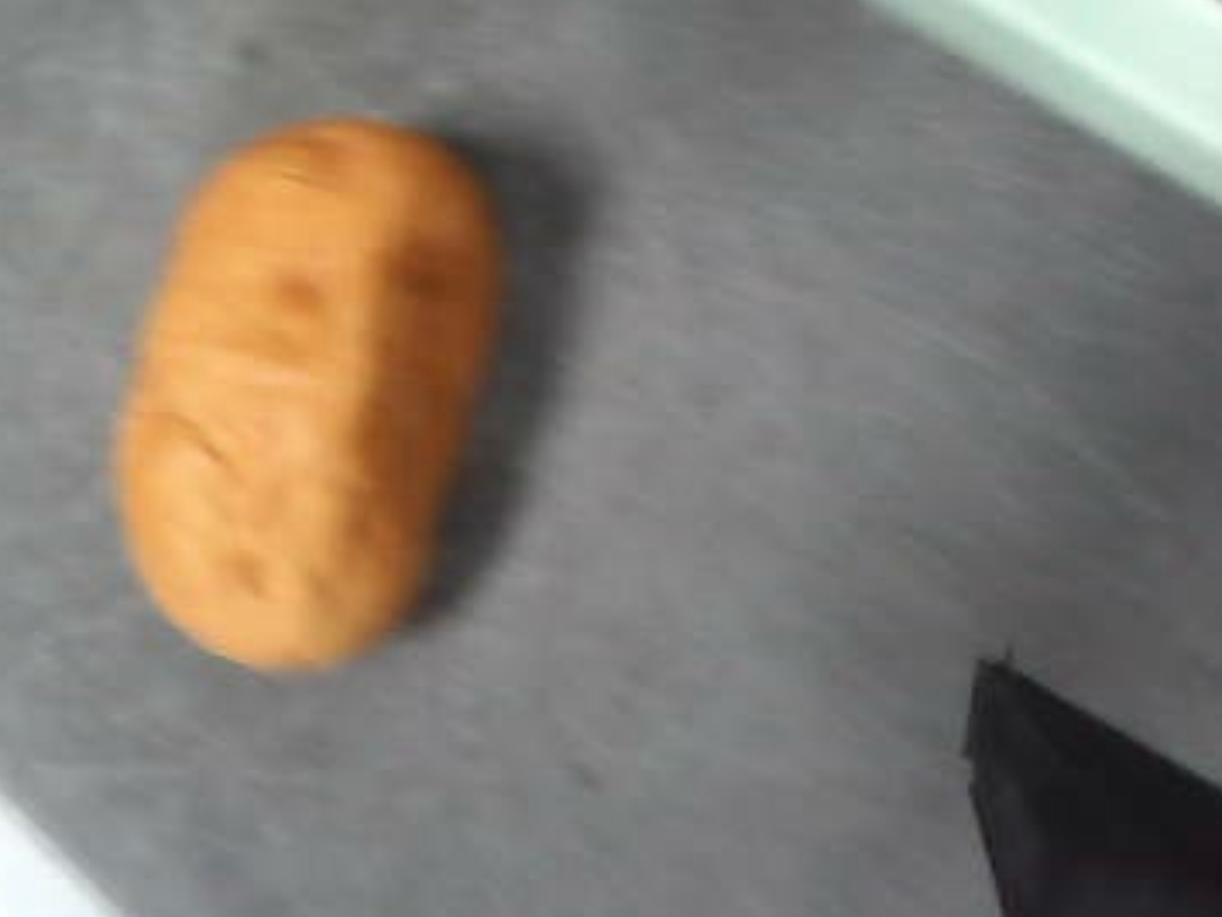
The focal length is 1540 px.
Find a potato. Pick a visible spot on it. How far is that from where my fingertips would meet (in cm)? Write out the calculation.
Where the fingertips would meet: pixel (458, 724), depth: about 12.3 cm
Potato: pixel (317, 341), depth: about 23.9 cm
Ahead = object depth - fingertip depth = 23.9 - 12.3 = 11.6 cm
Right of the fingertips: about -2.1 cm
Down from the fingertips: about -3.1 cm
Distance = sqrt(ahead^2 + right^2 + down^2) = sqrt(11.6^2 + (-2.1)^2 + (-3.1)^2) = 12.2 cm
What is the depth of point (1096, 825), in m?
0.100
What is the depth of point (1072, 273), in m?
0.258
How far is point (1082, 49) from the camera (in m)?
0.212
